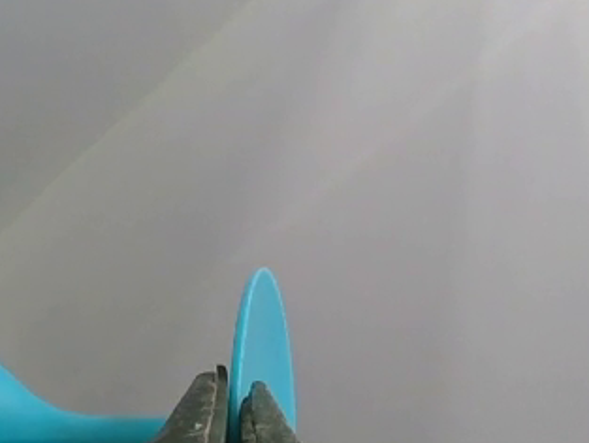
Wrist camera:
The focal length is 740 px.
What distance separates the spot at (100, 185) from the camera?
95.3 cm
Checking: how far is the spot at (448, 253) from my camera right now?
78.4 cm
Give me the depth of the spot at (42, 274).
97.0 cm
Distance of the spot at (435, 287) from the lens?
78.5 cm
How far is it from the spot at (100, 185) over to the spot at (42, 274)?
14.7 cm
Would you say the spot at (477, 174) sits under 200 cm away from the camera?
yes
